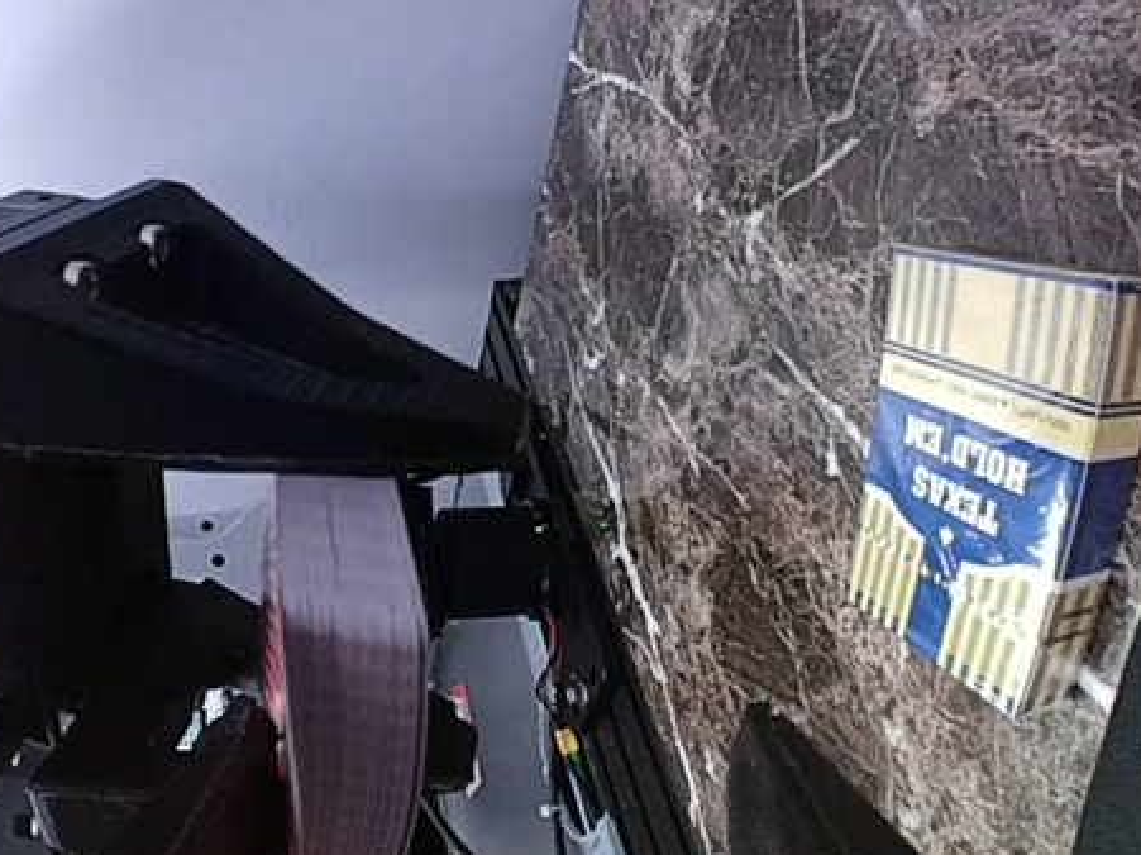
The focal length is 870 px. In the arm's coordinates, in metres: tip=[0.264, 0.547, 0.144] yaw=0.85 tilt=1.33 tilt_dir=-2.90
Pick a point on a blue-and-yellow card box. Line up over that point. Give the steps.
Blue-and-yellow card box: at (1015, 383)
Going straight down, the gripper lands at: (509, 762)
Error right in the picture: about -0.022 m (as if seen from straight overhead; perspective puts the point's pixel right of the landing spot)
Error up in the picture: about 0.047 m
Picture right, in the arm's axes = (cos(yaw), sin(yaw)) = (cos(0.85), sin(0.85)) = (0.660, 0.751)
Picture up, in the arm's axes = (-sin(yaw), cos(yaw)) = (-0.751, 0.660)
Move = error right * picture right + error up * picture up = -0.022 * (0.660, 0.751) + 0.047 * (-0.751, 0.660) = (-0.050, 0.014) m
Target = tip + move = (0.264, 0.547) + (-0.050, 0.014) = (0.214, 0.561) m
Length of the move = sqrt((-0.050)^2 + 0.014^2) = 0.052 m
Lined up before the move (within 0.02 m)? 0.052 >= 0.02, so no
